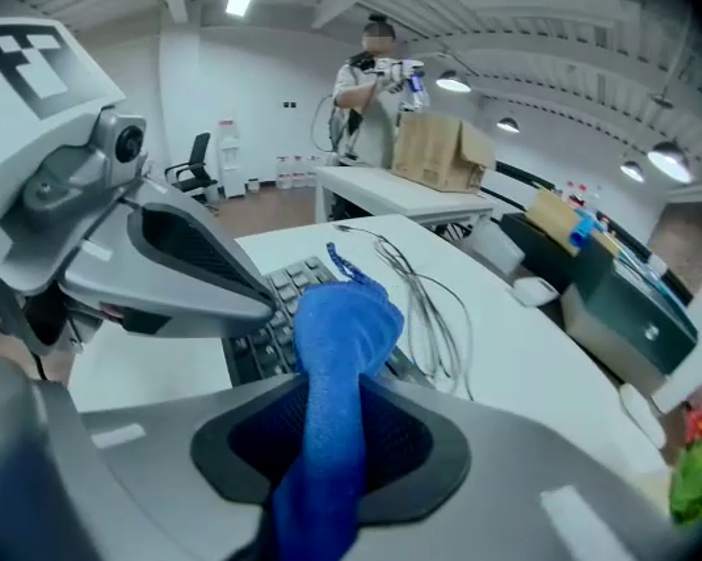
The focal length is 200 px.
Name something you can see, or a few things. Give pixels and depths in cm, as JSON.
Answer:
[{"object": "blue cloth", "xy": [341, 332], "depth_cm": 10.7}]

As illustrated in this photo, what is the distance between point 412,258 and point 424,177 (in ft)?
2.238

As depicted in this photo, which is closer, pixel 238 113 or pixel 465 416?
pixel 465 416

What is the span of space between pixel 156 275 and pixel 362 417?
112 mm

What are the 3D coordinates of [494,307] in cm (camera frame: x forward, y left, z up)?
(24.8, -20.2, -3.7)

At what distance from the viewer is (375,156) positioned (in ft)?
3.290

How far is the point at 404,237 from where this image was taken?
371mm

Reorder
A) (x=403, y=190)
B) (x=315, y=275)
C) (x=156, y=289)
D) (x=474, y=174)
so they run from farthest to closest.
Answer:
(x=474, y=174) → (x=403, y=190) → (x=315, y=275) → (x=156, y=289)

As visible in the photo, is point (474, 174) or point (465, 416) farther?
point (474, 174)

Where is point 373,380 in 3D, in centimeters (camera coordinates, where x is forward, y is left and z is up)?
(9.4, -1.2, -5.1)

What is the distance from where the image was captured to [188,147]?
6.434 ft

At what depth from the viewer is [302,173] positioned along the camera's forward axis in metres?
3.163

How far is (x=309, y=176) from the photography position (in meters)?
3.255

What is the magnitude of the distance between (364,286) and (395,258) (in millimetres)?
184

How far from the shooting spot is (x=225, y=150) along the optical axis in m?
2.197

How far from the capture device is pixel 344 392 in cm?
8.8

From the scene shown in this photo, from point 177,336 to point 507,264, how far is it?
18.29 inches

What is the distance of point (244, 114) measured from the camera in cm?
215.6
